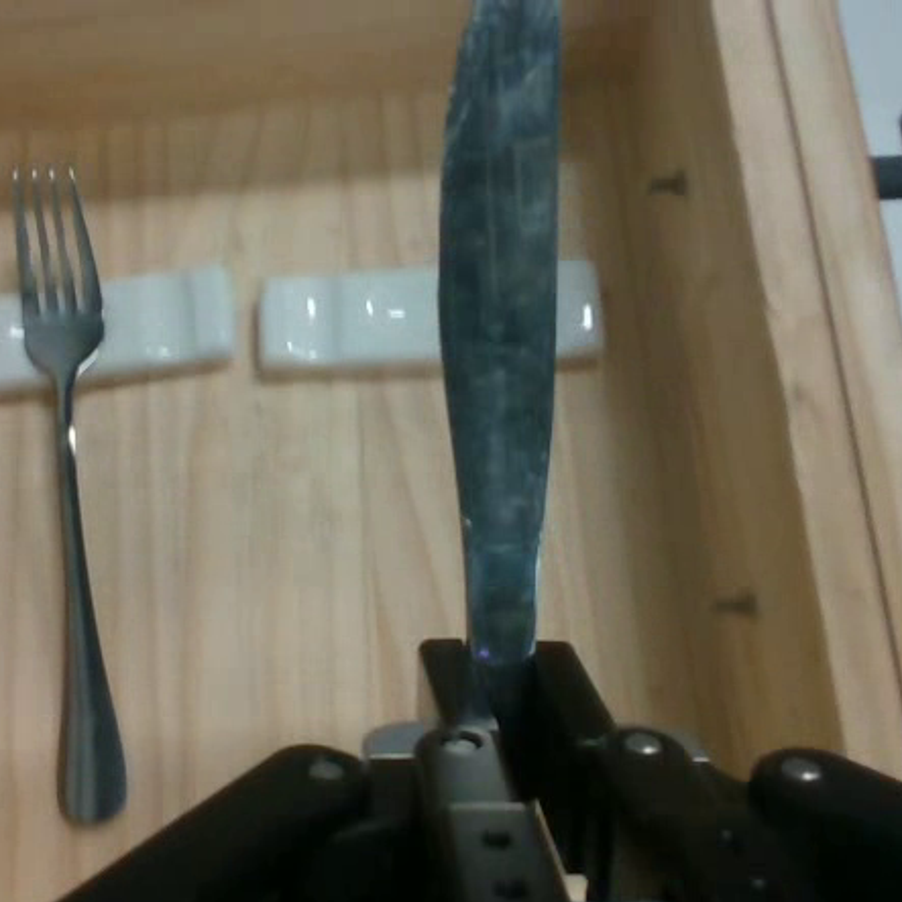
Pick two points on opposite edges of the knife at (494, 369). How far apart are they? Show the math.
Actual span ~ 1.4 cm
Endpoints: (444, 368), (552, 371)
Span in pixels = sqrt((552 - 444)**2 + (371 - 368)**2) = 108 px
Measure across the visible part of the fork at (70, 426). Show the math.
Actual span ~ 22.3 cm
Endpoints: (50, 169), (101, 818)
Span in pixels = sqrt((101 - 50)**2 + (818 - 169)**2) = 651 px
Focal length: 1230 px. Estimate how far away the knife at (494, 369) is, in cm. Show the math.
Distance from the camera = focal length * actual span / span in pixels = 1230 * 1.4 / 108 = 15.9 cm
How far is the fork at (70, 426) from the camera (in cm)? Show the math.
Distance from the camera = focal length * actual span / span in pixels = 1230 * 22.3 / 651 = 42.1 cm
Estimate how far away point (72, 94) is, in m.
0.42
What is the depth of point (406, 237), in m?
0.42
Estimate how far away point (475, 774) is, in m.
0.13
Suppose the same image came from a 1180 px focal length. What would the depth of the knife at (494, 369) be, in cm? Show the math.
Distance from the camera = focal length * actual span / span in pixels = 1180 * 1.4 / 108 = 15.3 cm
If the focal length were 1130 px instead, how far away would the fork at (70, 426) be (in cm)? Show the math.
Distance from the camera = focal length * actual span / span in pixels = 1130 * 22.3 / 651 = 38.7 cm
